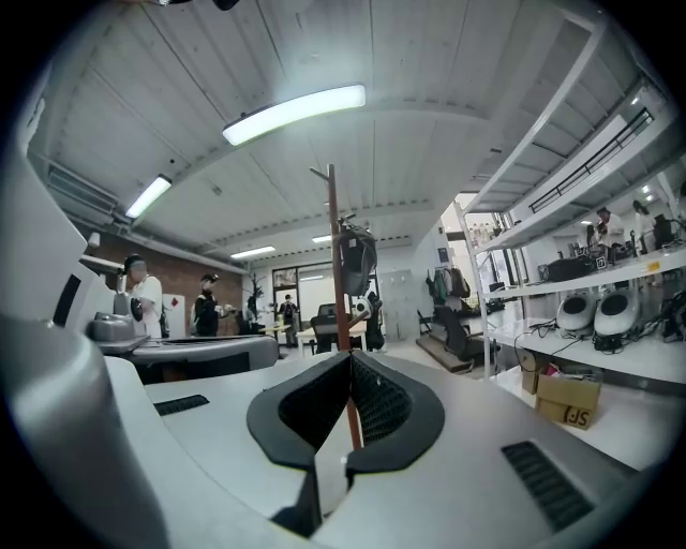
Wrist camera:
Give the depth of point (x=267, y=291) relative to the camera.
4.48 meters.
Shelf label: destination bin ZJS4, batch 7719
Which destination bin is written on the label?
Bin ZJS4
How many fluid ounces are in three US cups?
Three US cups are 24 US fluid ounces.
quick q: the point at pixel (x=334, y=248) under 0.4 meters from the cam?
No.
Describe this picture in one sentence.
A fisheye view of a white-ceilinged workshop or office, with a coat stand in the middle, people on the left, and white shelves of equipment on the right.
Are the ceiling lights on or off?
The ceiling lights are on.
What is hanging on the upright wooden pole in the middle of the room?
A dark bag
